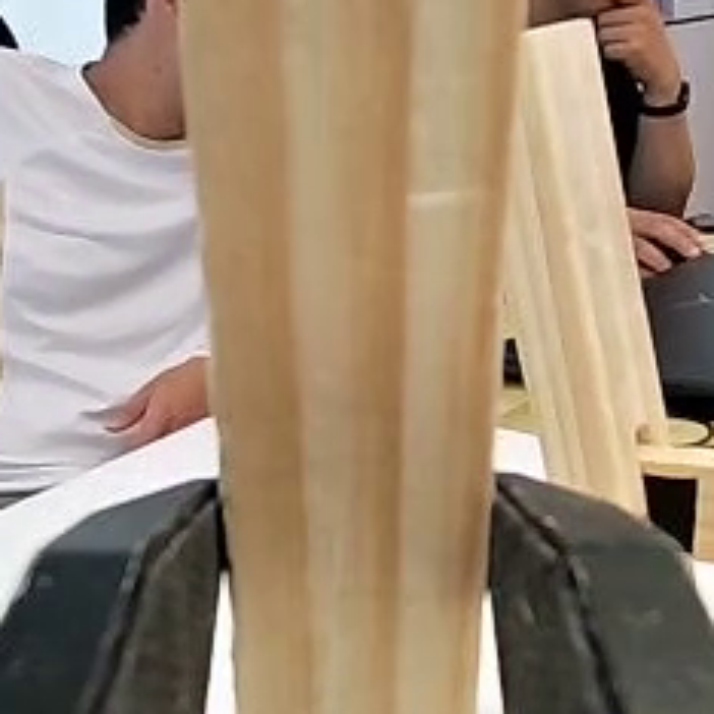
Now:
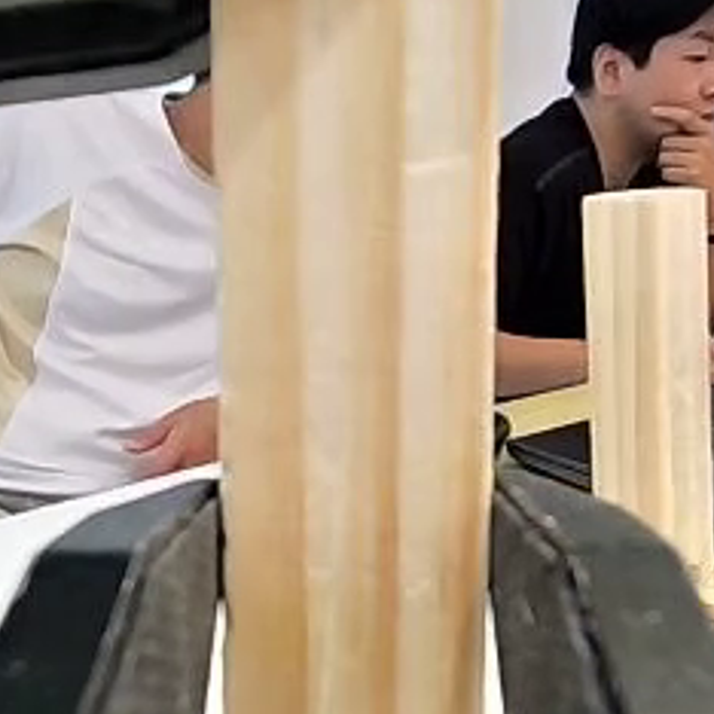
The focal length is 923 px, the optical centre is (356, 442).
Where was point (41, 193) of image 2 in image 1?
out of view
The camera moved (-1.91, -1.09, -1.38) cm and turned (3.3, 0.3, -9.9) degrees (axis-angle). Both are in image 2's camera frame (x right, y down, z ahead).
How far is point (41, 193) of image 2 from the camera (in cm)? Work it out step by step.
Match in image 1: out of view, so can't triangulate
Depth by eye ≈ 97.8 cm
